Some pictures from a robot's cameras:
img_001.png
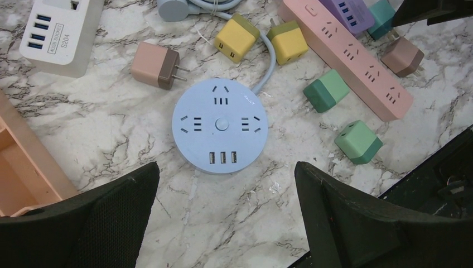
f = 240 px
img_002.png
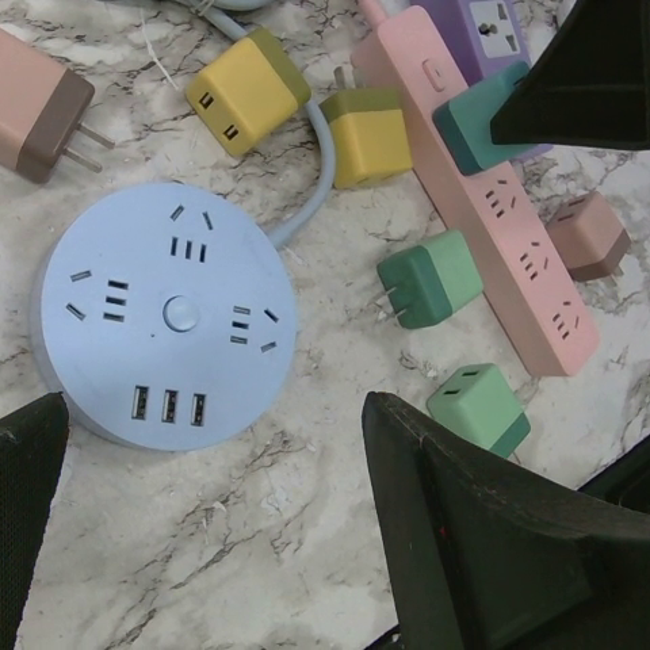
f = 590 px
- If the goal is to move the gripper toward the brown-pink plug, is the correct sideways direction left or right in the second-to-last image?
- left
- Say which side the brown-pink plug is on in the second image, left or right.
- left
